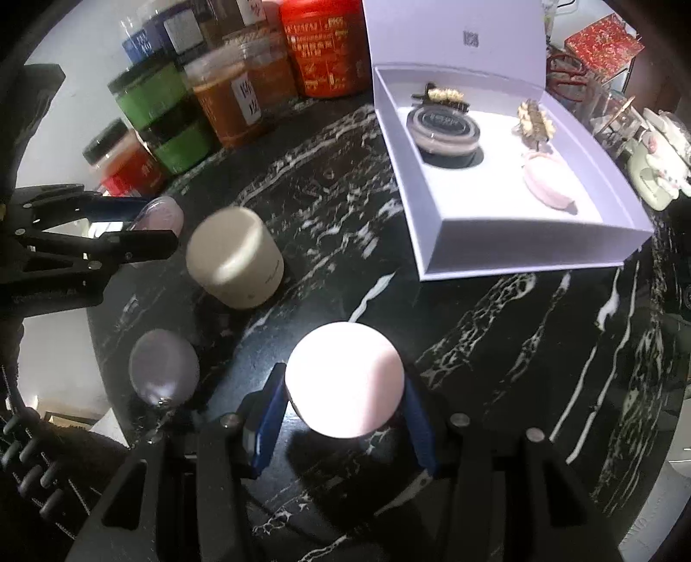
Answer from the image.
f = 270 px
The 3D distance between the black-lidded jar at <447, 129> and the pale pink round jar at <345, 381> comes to 208 millimetres.
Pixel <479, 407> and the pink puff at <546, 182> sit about 195 millimetres from each other.
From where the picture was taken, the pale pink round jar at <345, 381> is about 104 millimetres away.
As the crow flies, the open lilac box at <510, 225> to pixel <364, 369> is 103 millimetres.
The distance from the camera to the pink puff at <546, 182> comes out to 163 millimetres.
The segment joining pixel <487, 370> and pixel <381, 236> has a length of 115 millimetres.
